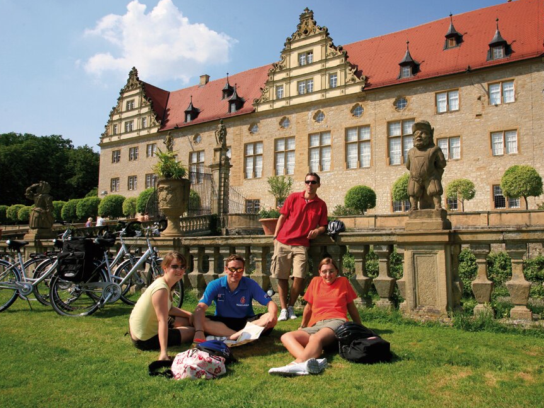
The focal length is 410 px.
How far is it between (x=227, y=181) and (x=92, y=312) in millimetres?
14633

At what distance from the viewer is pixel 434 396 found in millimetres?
2695

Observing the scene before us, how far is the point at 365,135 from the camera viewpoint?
27484 millimetres

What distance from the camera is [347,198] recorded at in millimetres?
24966

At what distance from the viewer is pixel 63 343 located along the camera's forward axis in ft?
13.8

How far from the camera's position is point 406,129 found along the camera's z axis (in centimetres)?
2602

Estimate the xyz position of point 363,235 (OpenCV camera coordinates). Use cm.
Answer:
(115, 40, 520)

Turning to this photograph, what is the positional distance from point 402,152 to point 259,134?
441 inches

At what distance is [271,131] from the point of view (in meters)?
31.5

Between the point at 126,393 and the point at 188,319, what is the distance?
1439mm

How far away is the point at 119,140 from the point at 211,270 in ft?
122

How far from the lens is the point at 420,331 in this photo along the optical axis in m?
4.30

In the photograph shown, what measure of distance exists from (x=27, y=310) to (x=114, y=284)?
151 cm

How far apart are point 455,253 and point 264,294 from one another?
2.30 m

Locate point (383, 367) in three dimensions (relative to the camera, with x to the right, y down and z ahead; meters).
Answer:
(0.88, 1.28, 3.24)

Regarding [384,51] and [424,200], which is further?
[384,51]

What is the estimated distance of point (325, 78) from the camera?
28815 mm

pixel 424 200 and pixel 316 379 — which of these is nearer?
pixel 316 379

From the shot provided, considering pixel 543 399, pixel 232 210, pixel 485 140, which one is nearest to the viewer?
pixel 543 399

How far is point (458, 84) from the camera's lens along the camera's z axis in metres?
24.4

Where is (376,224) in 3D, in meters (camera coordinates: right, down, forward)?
(4.87, 0.97, 19.31)

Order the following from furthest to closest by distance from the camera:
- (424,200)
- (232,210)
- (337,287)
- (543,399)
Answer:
(232,210) > (424,200) > (337,287) > (543,399)

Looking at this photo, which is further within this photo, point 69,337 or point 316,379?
point 69,337
